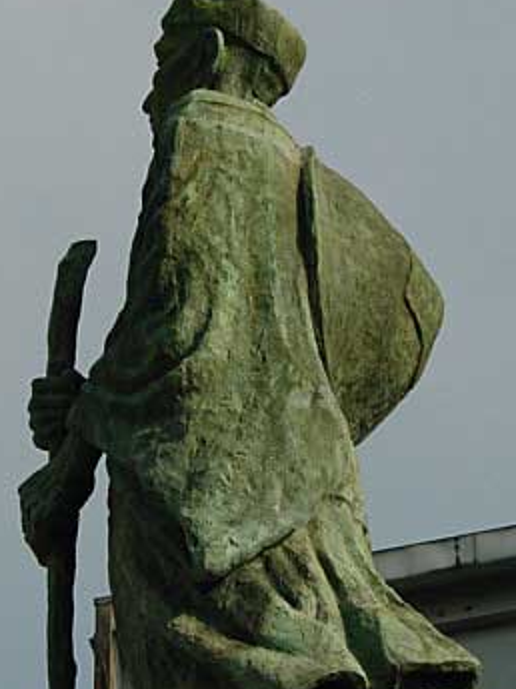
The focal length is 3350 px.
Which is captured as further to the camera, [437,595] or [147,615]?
[437,595]

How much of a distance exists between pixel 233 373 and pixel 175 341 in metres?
0.19

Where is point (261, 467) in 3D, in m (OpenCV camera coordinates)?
(0.01, 0.34, 9.20)

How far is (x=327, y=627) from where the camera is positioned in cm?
892

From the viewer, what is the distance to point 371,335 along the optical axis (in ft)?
32.5

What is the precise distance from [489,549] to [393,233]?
26737 millimetres

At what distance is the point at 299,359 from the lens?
949cm

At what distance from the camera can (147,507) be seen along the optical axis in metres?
9.21

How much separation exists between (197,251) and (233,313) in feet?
0.69

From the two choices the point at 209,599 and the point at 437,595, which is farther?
the point at 437,595

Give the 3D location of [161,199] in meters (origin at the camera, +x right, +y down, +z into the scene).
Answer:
(-0.28, -0.41, 9.58)

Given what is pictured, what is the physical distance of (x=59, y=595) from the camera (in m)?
9.70

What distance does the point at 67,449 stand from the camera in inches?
383

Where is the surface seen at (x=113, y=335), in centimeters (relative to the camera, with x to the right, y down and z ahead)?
(-42, -3, 968)

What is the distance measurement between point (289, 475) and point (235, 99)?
1.35 meters

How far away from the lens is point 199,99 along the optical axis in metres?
9.88

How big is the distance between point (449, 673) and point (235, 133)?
1795 mm

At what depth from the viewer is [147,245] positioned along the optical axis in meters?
9.62

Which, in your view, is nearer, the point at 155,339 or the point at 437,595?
the point at 155,339

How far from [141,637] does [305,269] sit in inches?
49.3

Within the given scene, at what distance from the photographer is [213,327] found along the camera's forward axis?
368 inches
